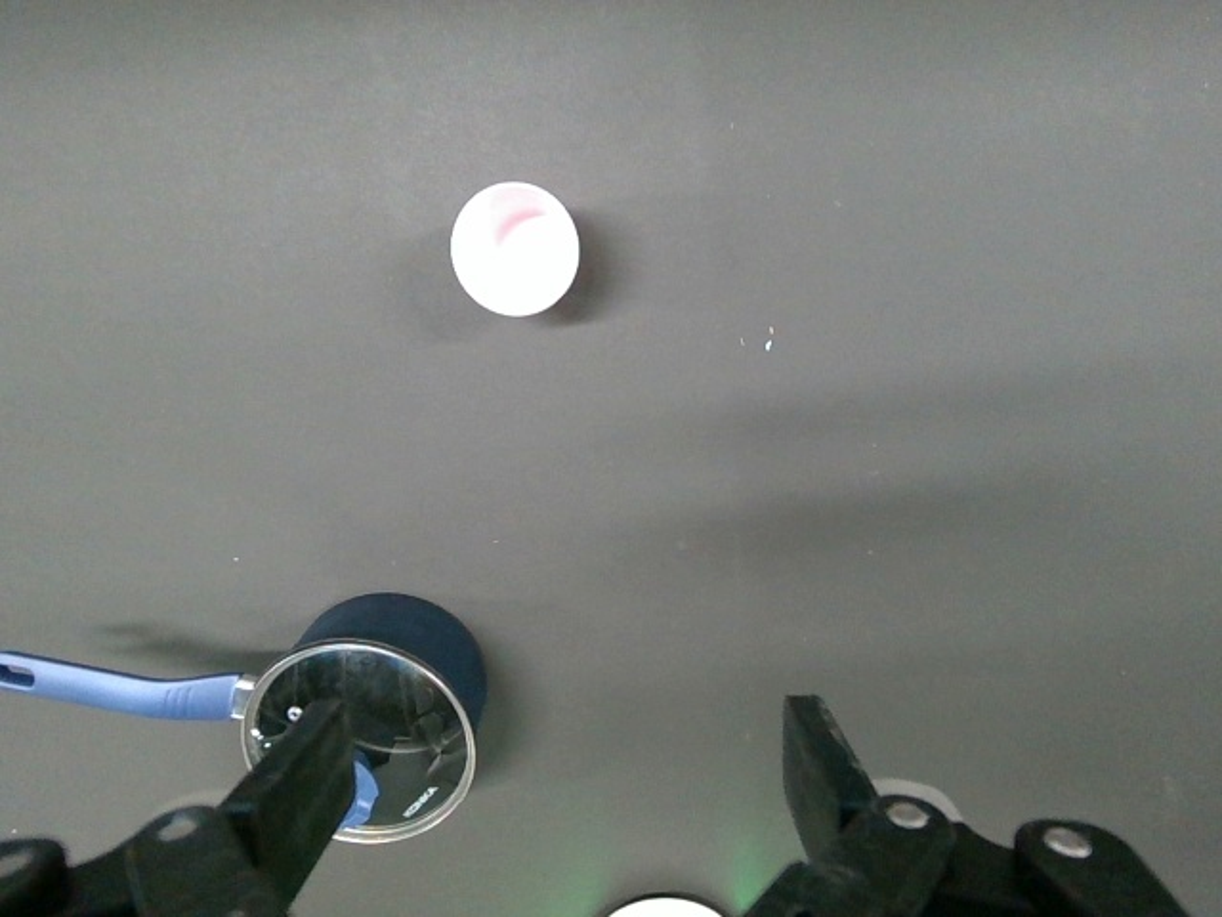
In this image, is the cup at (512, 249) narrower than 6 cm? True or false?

False

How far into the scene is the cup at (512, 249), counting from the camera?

About 48.9 cm

